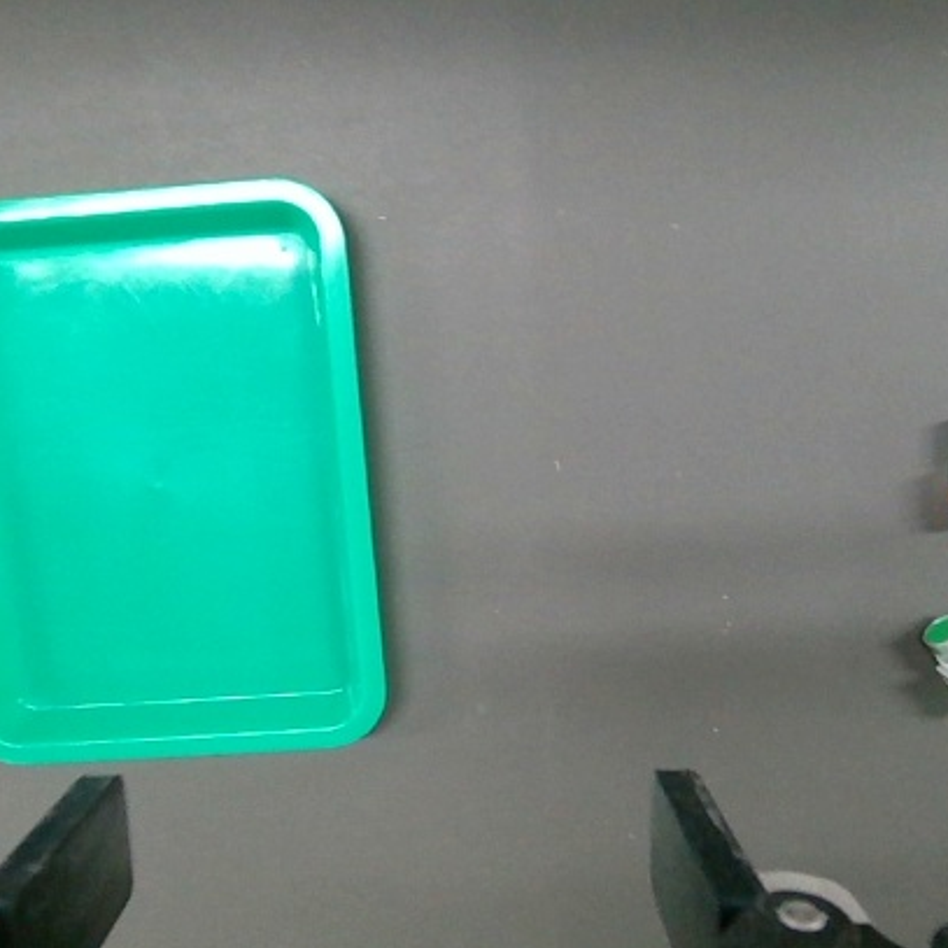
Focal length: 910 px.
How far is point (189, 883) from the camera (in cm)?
59.7
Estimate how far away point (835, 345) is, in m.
0.53
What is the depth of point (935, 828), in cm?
57.9
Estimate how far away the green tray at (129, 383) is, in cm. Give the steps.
Real size ~ 33.2 cm
Edges: (107, 193), (156, 755)
Apparent size = sqrt((156 - 107)**2 + (755 - 193)**2) = 564 px
Depth = focal length * real size / apparent size = 910 * 33.2 / 564 = 53.6 cm
